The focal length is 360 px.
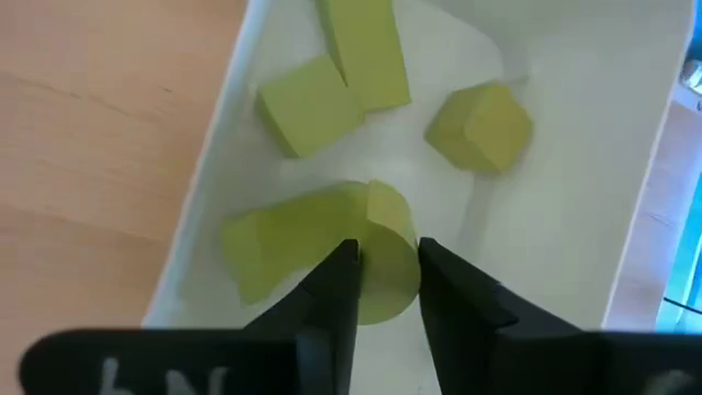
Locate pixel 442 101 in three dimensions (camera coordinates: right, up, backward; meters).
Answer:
(0.045, 0.048, -0.176)

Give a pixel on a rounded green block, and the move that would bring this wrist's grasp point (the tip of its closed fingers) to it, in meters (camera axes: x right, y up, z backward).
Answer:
(384, 247), offset (-0.002, 0.005, 0.015)

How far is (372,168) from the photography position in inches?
6.78

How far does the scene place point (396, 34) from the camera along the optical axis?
156 mm

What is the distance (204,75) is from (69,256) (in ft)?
0.319

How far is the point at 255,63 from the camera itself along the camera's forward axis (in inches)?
6.10

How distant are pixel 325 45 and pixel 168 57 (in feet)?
0.230

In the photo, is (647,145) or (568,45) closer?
(647,145)

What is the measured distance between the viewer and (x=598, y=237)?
14.3 centimetres

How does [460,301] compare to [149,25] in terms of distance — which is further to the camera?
[149,25]

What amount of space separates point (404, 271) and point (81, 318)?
0.146 meters

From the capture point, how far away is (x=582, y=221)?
148 mm

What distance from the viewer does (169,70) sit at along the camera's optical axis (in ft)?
0.511

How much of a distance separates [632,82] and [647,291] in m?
0.172

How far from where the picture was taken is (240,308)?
16.1 centimetres

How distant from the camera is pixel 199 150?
16.2 centimetres

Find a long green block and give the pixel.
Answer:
(269,252)

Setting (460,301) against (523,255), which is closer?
(460,301)

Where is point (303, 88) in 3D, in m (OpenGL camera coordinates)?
(-0.020, 0.044, -0.144)
